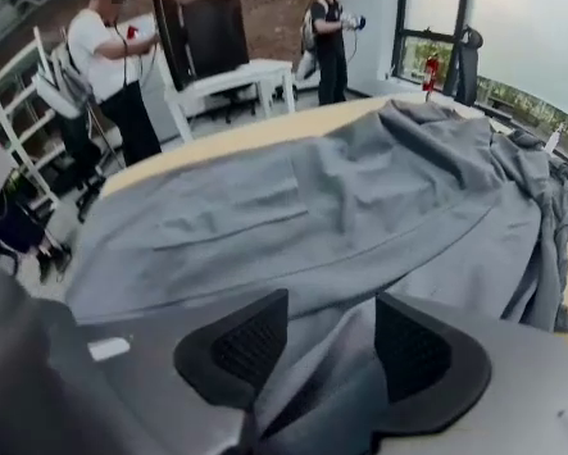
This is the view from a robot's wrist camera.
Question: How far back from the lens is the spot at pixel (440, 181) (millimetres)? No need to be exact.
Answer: 184 mm

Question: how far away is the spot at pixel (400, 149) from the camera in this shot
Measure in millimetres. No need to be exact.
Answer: 247 mm

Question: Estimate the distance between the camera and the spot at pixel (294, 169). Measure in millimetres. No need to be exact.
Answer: 250 mm

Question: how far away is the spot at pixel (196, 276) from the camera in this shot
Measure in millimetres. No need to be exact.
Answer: 183 mm

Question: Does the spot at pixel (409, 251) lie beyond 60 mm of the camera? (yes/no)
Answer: yes

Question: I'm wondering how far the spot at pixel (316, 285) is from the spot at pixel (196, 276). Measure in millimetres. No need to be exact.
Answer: 111 mm

